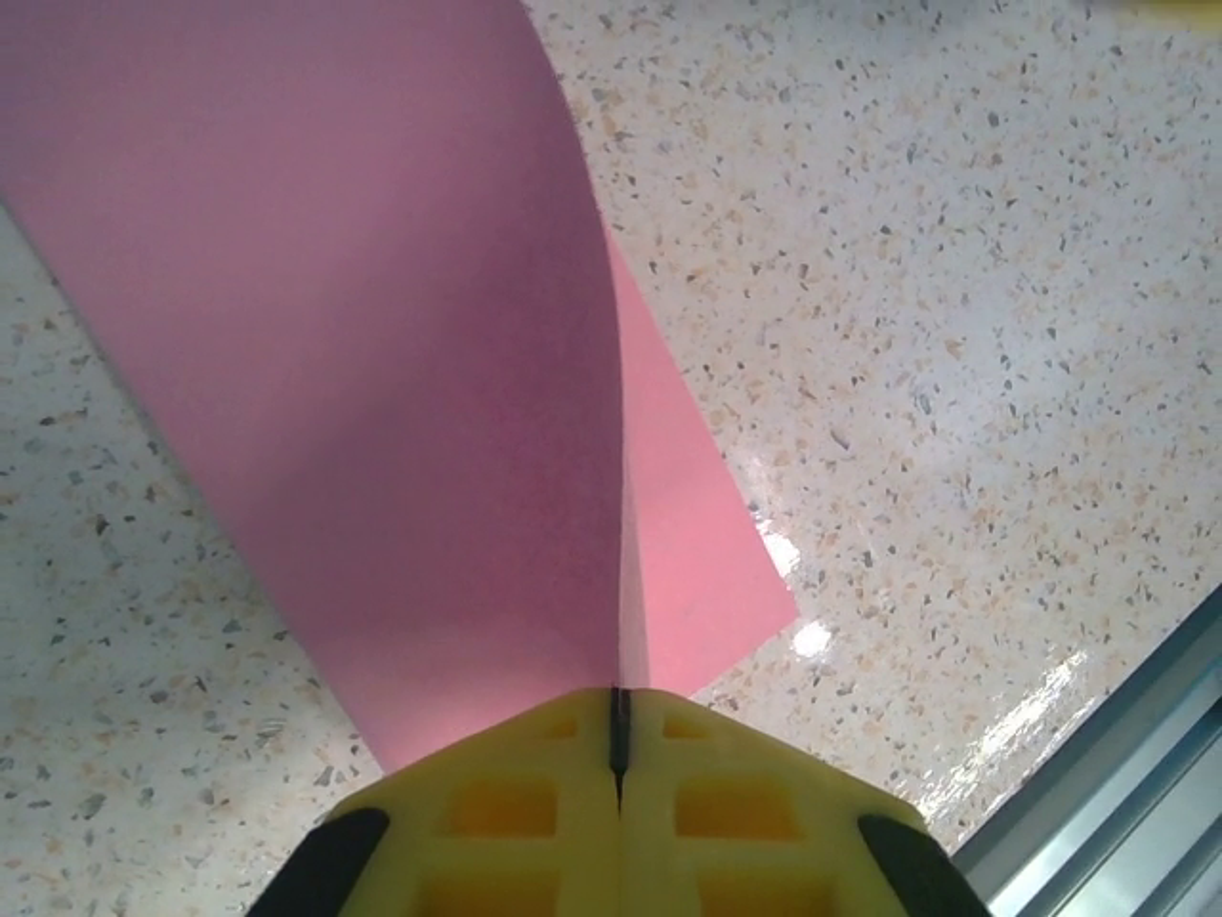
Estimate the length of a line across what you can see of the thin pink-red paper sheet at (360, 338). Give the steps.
Actual span: about 9.2 cm
Opposite edges: (161, 429), (601, 230)
Span in the image = sqrt((601 - 161)^2 + (429 - 230)^2) = 483 px
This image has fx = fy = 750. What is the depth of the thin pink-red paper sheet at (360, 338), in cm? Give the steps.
Depth = focal length * actual span / span in the image = 750 * 9.2 / 483 = 14.3 cm
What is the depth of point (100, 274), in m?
0.127
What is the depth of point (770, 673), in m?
0.171
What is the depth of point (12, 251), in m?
0.123
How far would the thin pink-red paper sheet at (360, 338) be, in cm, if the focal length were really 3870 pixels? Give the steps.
Depth = focal length * actual span / span in the image = 3870 * 9.2 / 483 = 73.7 cm
